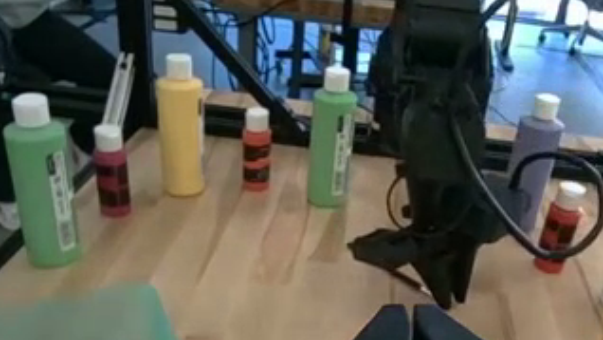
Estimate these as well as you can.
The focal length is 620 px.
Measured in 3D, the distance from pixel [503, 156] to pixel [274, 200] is 354 millimeters.
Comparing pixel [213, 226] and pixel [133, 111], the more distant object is pixel [133, 111].
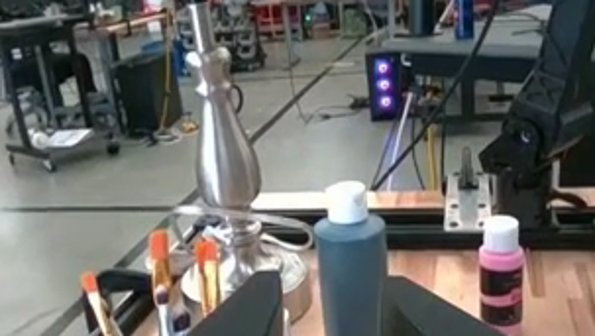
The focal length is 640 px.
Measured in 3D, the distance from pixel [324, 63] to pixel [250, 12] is 811 millimeters.
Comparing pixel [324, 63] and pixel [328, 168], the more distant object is pixel [324, 63].
